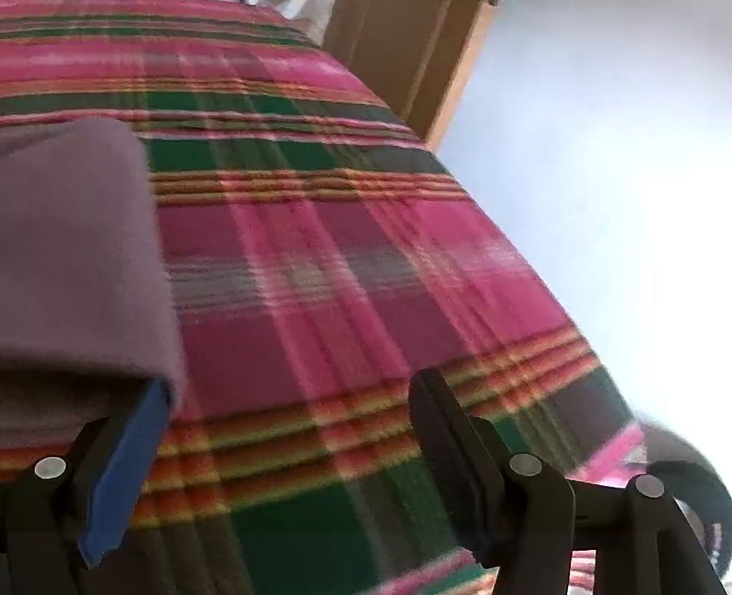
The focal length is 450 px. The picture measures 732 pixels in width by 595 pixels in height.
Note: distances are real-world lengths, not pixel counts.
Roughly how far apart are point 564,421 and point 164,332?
170 millimetres

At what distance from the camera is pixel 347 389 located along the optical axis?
0.160 meters

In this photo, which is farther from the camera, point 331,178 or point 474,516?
point 331,178

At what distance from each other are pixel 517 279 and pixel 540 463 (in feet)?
0.609

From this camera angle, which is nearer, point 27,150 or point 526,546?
point 526,546

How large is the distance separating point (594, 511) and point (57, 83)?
1.233 ft

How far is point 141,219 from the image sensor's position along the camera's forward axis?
0.147 m

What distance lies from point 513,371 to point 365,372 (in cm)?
7.4

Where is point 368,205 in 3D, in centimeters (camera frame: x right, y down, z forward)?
(0.2, -5.2, 25.2)

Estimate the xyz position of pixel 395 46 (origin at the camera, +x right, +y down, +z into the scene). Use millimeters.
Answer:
(111, -747, 1207)

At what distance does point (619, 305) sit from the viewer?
0.975m

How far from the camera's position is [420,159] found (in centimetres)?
32.5

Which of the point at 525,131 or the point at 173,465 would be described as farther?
the point at 525,131

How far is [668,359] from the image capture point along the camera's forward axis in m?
0.867

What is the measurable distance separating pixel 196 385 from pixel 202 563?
0.195ft

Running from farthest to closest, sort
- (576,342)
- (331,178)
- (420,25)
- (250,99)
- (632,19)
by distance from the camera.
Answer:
(420,25)
(632,19)
(250,99)
(331,178)
(576,342)

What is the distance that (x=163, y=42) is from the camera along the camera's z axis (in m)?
0.356

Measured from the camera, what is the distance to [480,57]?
1219 millimetres

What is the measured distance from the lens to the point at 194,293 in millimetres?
165

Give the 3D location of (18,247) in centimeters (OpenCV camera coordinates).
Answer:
(-11.5, -1.5, 11.7)

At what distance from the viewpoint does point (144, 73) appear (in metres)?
0.291

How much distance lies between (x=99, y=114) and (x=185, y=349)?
7.43 inches

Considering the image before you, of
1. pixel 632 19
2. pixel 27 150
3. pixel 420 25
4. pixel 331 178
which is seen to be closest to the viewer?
pixel 27 150
